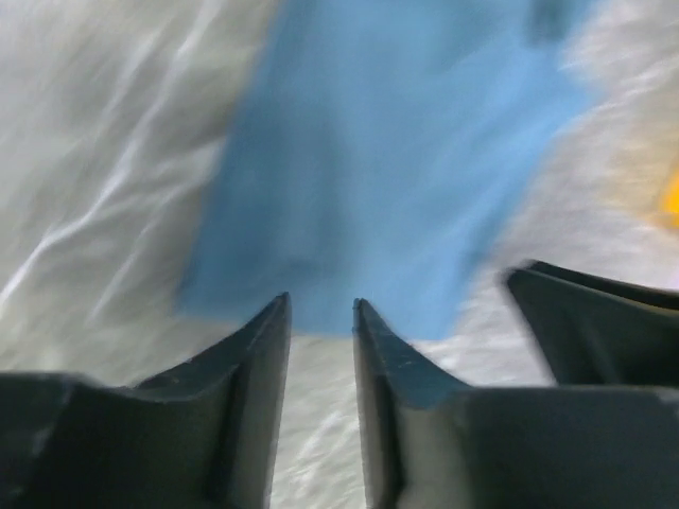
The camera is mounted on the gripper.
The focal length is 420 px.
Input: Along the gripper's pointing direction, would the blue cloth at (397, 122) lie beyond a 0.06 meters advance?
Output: Yep
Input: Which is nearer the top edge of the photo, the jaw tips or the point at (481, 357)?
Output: The jaw tips
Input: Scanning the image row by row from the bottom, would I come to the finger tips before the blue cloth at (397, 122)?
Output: Yep
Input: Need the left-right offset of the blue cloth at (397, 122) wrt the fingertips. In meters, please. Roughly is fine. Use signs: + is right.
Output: +0.03
